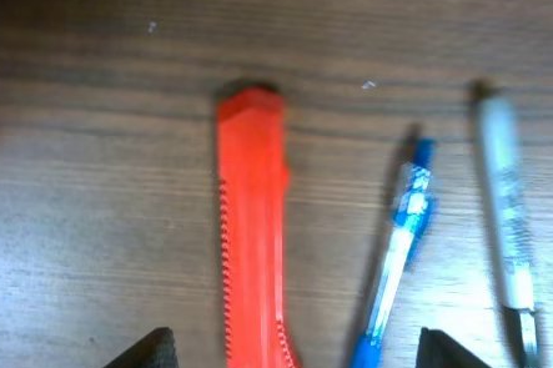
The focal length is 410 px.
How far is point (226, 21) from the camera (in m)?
0.143
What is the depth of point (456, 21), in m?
0.138
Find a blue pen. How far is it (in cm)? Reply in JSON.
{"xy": [416, 207], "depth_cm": 15.5}
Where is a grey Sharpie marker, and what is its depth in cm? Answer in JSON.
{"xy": [512, 252], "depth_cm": 15.7}
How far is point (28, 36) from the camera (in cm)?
14.8
